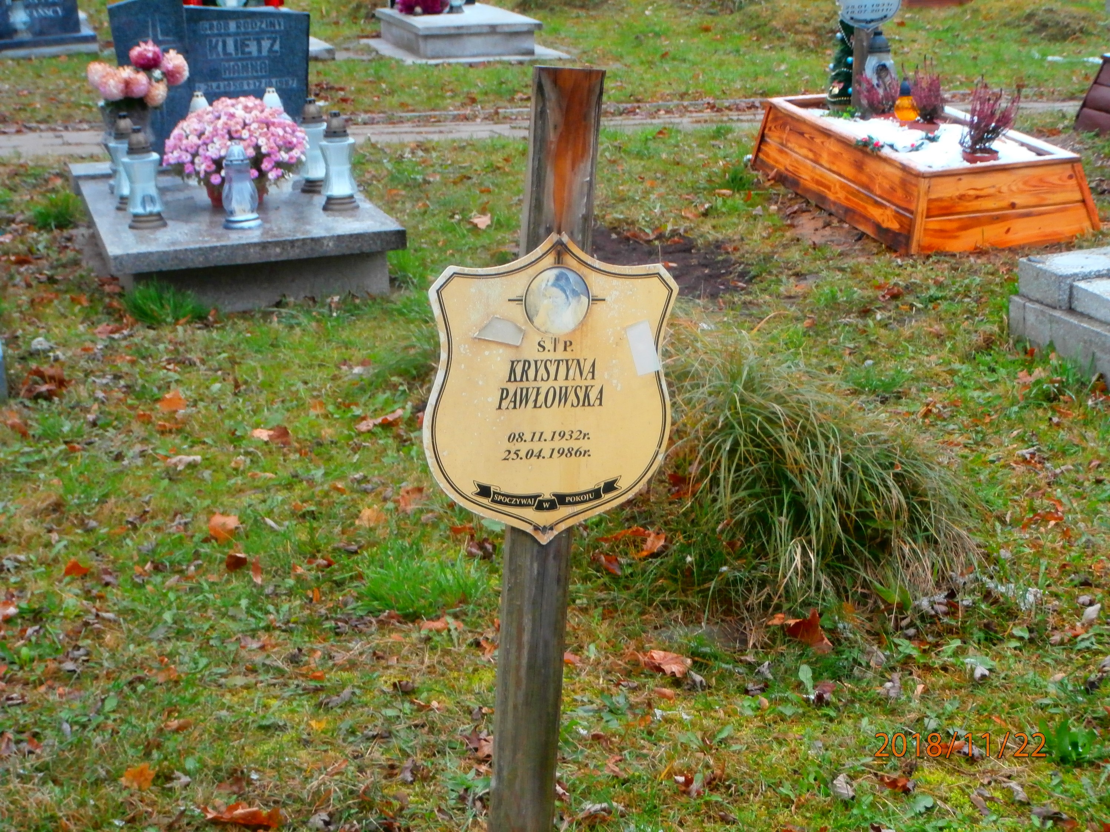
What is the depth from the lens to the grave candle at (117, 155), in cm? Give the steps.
Edge pixels: (122, 112), (118, 209)
True span across the line of sight ≈ 32.3 cm
Span in the image = √((122 − 118)² + (209 − 112)²) = 97 px
Focal length ≈ 2180 px
Depth = focal length × true span ÷ span in the image = 2180 × 32.3 ÷ 97 = 725.9 cm
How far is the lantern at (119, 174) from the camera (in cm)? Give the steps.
Edge pixels: (122, 112), (118, 209)
True span across the line of sight ≈ 32.3 cm
Span in the image = √((122 − 118)² + (209 − 112)²) = 97 px
Depth = focal length × true span ÷ span in the image = 2180 × 32.3 ÷ 97 = 725.9 cm
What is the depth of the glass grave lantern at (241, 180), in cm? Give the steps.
Edge pixels: (236, 141), (239, 229)
True span across the line of sight ≈ 27.7 cm
Span in the image = √((239 − 236)² + (229 − 141)²) = 88 px
Depth = focal length × true span ÷ span in the image = 2180 × 27.7 ÷ 88 = 686.2 cm
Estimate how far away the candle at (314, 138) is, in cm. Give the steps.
Edge pixels: (312, 97), (312, 193)
True span across the line of sight ≈ 32.5 cm
Span in the image = 193 − 97 = 96 px
Depth = focal length × true span ÷ span in the image = 2180 × 32.5 ÷ 96 = 738.0 cm
